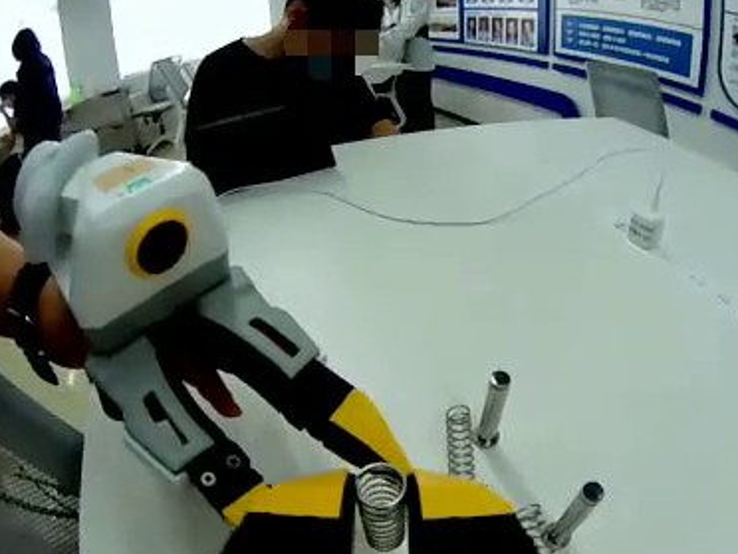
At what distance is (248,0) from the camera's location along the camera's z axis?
3594mm

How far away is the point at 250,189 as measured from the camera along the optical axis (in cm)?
60.8

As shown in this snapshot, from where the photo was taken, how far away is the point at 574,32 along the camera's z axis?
2149 millimetres

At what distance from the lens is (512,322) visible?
0.327m

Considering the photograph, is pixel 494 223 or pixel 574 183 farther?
pixel 574 183

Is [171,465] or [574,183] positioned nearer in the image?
[171,465]

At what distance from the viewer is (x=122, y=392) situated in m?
0.140

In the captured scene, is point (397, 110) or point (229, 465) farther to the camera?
point (397, 110)

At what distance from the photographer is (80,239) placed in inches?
4.59

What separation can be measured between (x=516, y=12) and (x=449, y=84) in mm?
1310

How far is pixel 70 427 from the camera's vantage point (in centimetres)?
24.5

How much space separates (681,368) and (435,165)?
0.477m

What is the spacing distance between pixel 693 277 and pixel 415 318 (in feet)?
1.039

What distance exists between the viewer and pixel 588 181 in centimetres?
57.0

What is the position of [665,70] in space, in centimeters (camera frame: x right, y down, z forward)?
(158.8, -111.8, 163.0)

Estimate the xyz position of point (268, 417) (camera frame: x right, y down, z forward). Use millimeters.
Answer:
(-68, 94, 264)

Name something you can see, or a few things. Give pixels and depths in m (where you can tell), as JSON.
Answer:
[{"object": "spring", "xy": [379, 505]}, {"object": "pins", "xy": [496, 404], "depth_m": 0.213}]

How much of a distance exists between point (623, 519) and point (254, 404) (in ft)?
0.820
